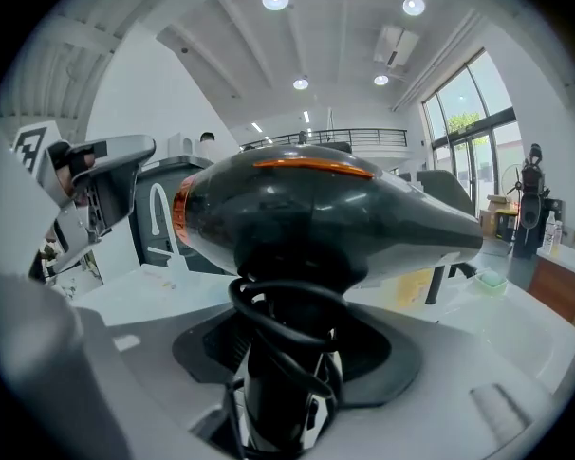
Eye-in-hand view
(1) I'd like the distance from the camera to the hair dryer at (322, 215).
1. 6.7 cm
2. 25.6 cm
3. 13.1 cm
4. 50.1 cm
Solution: 1. 6.7 cm
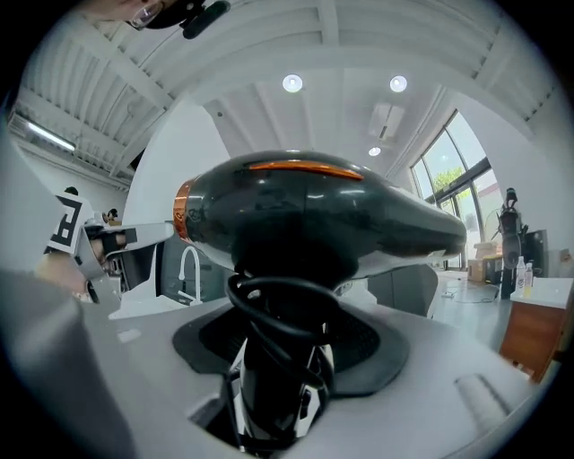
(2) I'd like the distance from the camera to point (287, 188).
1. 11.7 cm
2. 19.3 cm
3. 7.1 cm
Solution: 3. 7.1 cm
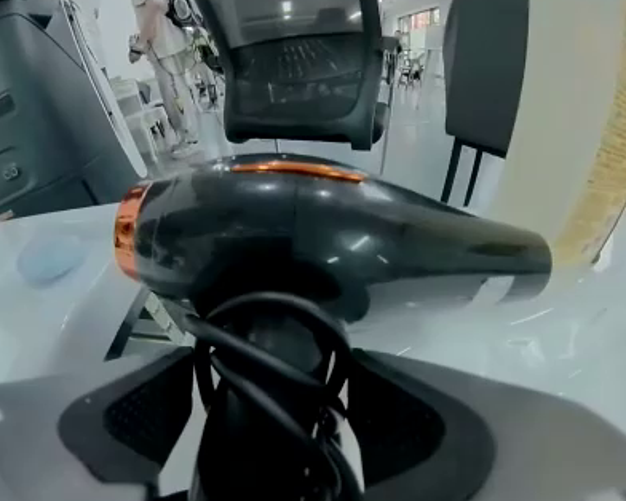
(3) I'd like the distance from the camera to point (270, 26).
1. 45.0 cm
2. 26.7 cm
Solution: 1. 45.0 cm
